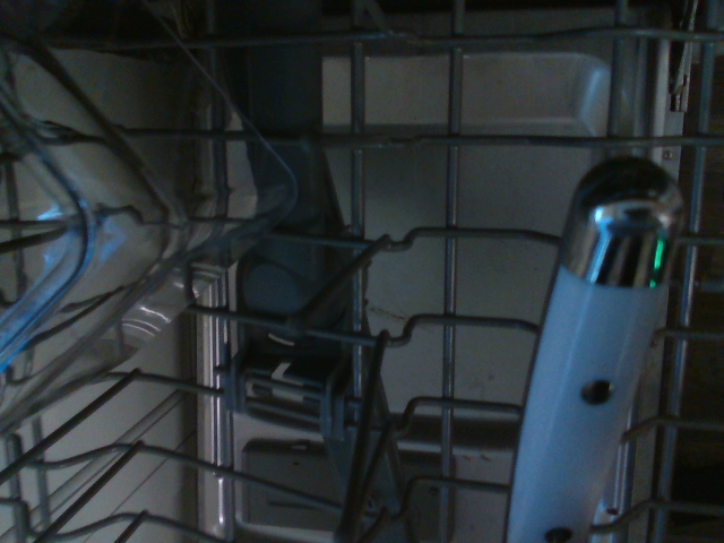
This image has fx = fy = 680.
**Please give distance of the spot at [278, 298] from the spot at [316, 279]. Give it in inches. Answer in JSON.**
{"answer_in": 0.6}

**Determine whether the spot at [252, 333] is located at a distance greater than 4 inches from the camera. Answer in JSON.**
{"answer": true}

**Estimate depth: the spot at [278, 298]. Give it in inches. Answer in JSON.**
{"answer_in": 9.9}

